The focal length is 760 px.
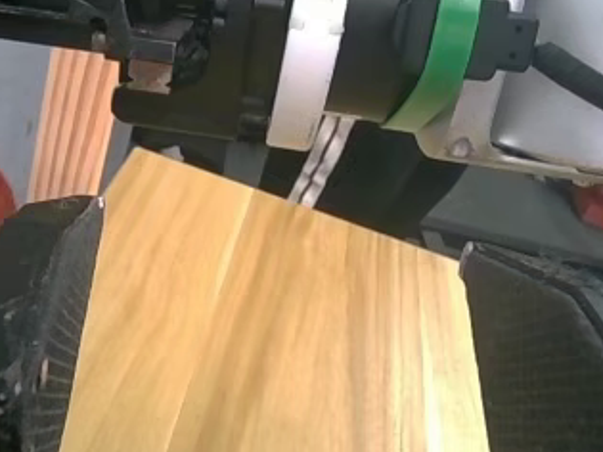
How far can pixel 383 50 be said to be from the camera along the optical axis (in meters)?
0.144

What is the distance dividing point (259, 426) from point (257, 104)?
0.284m

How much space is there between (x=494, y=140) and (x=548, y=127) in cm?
1.1

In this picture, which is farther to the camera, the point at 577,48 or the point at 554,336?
the point at 577,48

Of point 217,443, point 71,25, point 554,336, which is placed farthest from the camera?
point 217,443

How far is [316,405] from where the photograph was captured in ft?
1.383

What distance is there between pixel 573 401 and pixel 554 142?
9.3 cm

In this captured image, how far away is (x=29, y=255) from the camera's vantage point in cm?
7.5

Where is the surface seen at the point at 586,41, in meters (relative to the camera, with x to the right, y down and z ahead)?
(0.054, -0.035, 0.150)

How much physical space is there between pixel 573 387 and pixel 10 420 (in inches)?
2.10

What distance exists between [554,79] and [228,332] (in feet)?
1.100

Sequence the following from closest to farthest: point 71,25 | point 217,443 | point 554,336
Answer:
point 554,336
point 71,25
point 217,443

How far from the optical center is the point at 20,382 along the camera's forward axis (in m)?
0.062

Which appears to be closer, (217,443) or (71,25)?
(71,25)

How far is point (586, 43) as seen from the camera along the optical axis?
150mm

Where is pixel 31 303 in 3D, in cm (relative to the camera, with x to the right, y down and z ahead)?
(-2.5, 0.7, 6.9)

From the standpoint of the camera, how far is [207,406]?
0.404 m

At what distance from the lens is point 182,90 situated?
144 millimetres

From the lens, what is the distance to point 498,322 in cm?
9.6

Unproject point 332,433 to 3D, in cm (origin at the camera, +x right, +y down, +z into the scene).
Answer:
(1.5, 11.0, 40.7)

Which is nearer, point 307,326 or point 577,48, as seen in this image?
point 577,48

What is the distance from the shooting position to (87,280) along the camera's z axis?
0.297ft
